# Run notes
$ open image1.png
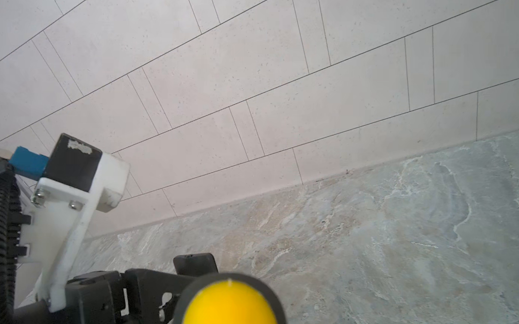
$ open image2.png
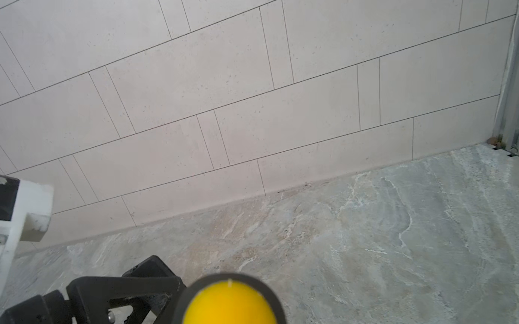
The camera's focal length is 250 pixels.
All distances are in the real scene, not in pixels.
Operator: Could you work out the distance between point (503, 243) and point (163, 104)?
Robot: 21.7 inches
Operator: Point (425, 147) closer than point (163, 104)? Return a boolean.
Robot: false
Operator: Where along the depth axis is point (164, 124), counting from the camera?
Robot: 20.0 inches
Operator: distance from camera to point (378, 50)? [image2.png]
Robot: 19.7 inches
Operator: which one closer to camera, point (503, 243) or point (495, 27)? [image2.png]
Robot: point (503, 243)
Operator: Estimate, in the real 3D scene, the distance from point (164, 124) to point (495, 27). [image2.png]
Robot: 23.6 inches
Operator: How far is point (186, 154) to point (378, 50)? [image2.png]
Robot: 16.0 inches
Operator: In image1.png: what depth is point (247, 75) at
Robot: 19.5 inches
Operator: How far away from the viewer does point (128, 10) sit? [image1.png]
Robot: 17.6 inches
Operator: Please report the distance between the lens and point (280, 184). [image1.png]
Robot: 23.3 inches
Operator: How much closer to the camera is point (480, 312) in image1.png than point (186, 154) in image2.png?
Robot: 10.2 inches
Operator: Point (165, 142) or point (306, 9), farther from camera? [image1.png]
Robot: point (165, 142)
